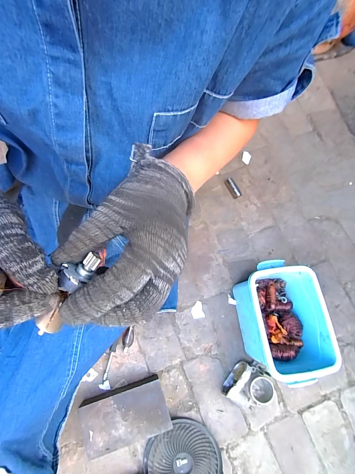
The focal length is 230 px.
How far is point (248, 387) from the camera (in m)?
0.614
